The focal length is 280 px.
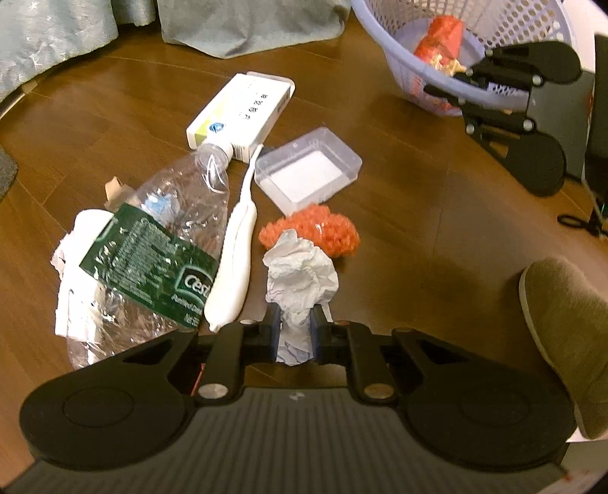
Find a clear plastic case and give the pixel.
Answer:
(307,173)

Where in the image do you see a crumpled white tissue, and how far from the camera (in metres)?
[300,274], 0.149 metres

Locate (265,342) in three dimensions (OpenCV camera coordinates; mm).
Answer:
(-11, 36, 98)

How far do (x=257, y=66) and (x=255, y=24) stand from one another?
0.093 metres

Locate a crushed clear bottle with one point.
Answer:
[151, 247]

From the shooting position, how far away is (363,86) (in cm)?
33.7

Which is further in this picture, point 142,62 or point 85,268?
point 142,62

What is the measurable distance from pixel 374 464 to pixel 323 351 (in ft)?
0.197

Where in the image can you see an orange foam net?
[326,230]

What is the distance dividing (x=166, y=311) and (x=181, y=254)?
4.0 cm

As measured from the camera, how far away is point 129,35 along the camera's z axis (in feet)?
1.334

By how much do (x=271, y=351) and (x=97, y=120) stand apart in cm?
37.8

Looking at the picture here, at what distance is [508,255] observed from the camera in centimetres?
24.2

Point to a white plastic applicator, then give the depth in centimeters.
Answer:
[236, 258], 20.4 centimeters

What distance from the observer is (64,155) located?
0.259 m

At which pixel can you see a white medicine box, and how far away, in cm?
(243, 113), 26.7 cm

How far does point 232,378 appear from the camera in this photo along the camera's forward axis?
6.6 cm

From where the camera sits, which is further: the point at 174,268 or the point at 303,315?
the point at 174,268

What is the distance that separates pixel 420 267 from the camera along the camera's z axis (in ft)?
0.748

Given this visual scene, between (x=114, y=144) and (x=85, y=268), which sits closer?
(x=85, y=268)

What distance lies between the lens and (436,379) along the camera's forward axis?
60mm

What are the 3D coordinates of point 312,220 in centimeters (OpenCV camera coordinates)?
(1.2, -1.5, 19.7)

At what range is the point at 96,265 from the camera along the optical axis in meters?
0.148
